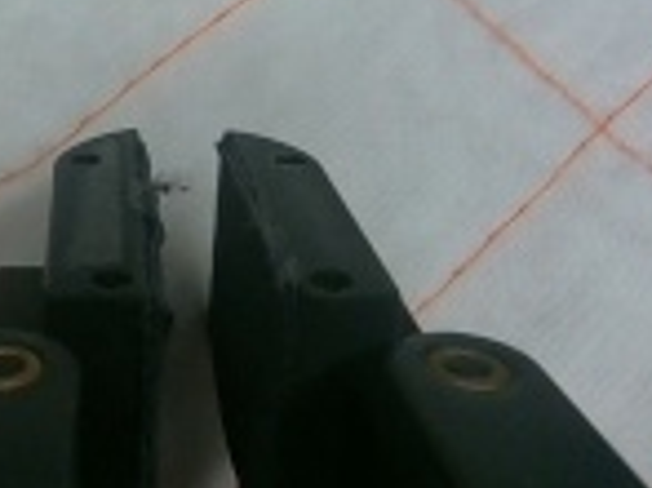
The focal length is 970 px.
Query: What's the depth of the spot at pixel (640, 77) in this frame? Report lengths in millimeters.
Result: about 146 mm
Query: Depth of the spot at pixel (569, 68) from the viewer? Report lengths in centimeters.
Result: about 14 cm
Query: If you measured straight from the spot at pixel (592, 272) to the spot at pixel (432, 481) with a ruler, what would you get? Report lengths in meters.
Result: about 0.07 m
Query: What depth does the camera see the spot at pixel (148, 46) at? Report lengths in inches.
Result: about 5 in
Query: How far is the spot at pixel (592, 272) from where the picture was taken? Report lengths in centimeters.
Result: about 13 cm
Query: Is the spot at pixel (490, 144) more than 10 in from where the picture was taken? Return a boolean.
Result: false
